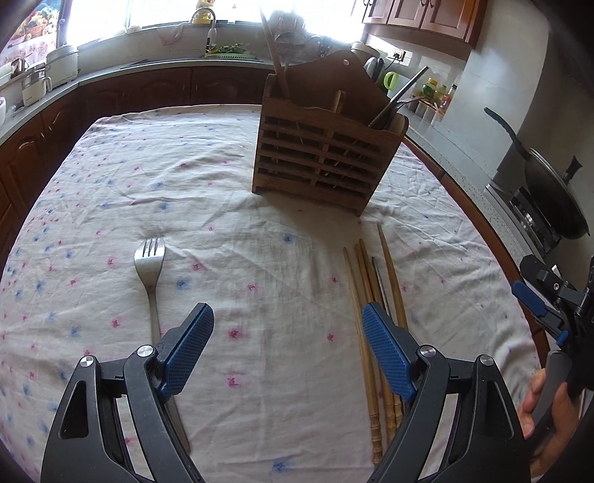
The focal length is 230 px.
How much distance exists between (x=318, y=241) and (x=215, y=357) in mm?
150

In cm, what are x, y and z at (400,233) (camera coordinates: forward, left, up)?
(27.8, -15.1, 1.3)

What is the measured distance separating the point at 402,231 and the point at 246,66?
1120 millimetres

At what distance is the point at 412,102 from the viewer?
2.809ft

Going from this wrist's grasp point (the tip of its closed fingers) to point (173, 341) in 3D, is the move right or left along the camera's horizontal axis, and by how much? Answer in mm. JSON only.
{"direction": "left", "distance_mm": 44}

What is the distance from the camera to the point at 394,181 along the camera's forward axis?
14.74 inches

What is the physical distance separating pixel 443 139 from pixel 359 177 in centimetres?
71.0

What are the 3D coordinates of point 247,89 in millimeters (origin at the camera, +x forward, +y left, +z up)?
(998, 200, 810)

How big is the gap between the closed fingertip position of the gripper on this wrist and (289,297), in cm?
5.9

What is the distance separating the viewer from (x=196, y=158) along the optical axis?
0.29 m

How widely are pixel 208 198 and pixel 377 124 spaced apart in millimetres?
215

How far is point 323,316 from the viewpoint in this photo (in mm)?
183

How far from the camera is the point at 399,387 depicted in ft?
0.21

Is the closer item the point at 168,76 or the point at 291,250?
the point at 291,250

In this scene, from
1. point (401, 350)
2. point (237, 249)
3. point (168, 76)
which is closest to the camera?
point (401, 350)

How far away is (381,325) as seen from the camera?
0.09 meters

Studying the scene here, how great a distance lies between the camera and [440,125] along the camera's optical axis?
71.1 centimetres

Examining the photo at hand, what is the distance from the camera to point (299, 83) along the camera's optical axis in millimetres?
215

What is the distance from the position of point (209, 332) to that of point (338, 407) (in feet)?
0.37

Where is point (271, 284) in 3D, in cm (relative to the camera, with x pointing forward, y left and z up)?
(19.3, 1.2, -3.4)

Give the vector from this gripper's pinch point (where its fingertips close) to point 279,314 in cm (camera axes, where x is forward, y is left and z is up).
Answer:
(4.7, 0.5, -2.1)

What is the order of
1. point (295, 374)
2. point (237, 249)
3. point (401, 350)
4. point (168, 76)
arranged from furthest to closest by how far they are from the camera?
point (168, 76)
point (237, 249)
point (295, 374)
point (401, 350)

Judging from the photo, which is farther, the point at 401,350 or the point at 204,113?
the point at 204,113

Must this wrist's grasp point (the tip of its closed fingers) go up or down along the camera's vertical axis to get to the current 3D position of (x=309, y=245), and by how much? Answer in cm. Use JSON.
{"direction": "up", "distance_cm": 3.3}

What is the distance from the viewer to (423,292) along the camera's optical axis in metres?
0.22

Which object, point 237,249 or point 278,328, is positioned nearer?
point 278,328

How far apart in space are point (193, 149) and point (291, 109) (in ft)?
0.60
